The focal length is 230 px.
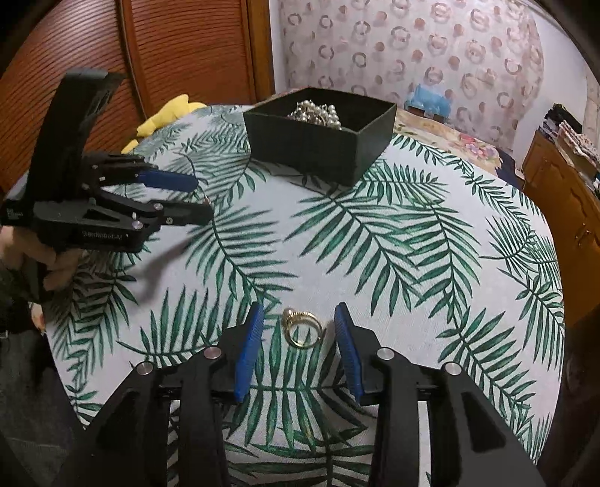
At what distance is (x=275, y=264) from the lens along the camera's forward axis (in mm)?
160

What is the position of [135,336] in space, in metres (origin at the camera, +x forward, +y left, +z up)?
(0.129, 0.119, -0.061)

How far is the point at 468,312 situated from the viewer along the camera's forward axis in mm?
126

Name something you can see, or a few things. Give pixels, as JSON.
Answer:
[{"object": "gold ring", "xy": [302, 329]}]

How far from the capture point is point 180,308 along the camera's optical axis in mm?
142

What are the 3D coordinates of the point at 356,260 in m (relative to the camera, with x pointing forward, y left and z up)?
(0.158, -0.040, -0.005)

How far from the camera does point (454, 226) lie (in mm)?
172

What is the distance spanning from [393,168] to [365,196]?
0.064 m

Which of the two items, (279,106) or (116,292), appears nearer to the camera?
(116,292)

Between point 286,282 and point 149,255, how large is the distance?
0.125 meters

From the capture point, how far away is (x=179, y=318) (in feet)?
0.452

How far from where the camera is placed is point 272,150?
225 millimetres

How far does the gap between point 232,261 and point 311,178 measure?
0.370 feet

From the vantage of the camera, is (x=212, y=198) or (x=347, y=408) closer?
(x=347, y=408)

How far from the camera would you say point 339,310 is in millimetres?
118

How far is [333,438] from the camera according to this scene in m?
0.092

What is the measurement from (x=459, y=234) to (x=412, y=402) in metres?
0.167

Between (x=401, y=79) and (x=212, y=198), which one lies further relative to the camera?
(x=401, y=79)
